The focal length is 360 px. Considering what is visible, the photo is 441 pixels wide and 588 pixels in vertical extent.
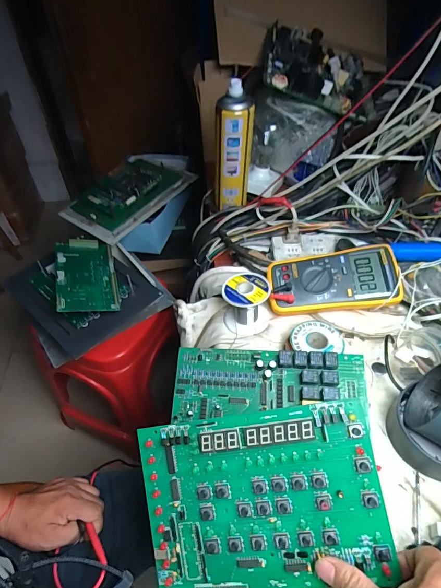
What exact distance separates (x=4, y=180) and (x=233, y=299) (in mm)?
1345

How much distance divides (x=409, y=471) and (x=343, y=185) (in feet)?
1.480

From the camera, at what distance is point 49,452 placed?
103.3 centimetres

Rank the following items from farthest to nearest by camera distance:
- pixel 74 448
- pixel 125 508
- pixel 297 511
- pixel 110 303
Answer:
pixel 74 448
pixel 110 303
pixel 125 508
pixel 297 511

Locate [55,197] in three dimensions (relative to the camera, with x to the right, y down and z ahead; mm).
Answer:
(-863, -494, 1853)

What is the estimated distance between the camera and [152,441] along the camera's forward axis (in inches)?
13.52

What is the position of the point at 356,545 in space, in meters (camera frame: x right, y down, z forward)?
(0.119, 0.221, 0.302)

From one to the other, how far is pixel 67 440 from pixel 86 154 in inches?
51.23

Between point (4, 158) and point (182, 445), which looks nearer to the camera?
point (182, 445)

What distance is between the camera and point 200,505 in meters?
0.326

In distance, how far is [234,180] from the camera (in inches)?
27.09

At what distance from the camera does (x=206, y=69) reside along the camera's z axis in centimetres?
80.4

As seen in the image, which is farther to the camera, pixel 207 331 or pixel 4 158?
pixel 4 158

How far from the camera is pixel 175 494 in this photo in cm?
33.2

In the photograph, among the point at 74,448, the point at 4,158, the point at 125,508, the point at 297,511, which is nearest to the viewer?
the point at 297,511

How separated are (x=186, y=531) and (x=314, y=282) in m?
0.357

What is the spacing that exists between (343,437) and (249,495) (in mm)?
103

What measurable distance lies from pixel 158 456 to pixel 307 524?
0.495 feet

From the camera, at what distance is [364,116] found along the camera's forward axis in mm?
721

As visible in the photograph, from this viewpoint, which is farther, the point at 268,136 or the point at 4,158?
the point at 4,158

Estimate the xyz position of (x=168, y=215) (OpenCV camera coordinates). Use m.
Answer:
(-0.131, -0.191, 0.902)

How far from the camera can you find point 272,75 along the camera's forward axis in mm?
704

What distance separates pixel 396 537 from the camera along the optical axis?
0.342 metres
